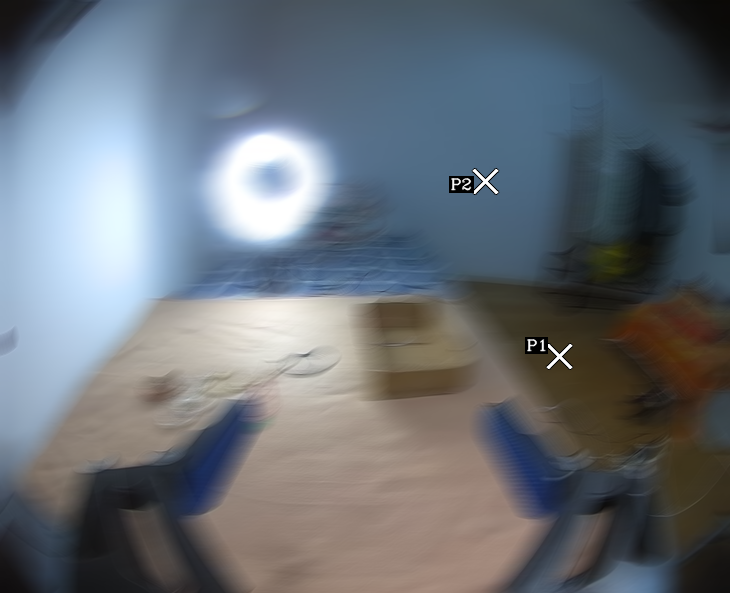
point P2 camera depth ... 66.2 in
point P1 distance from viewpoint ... 44.8 in
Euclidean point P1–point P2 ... 49.9 in
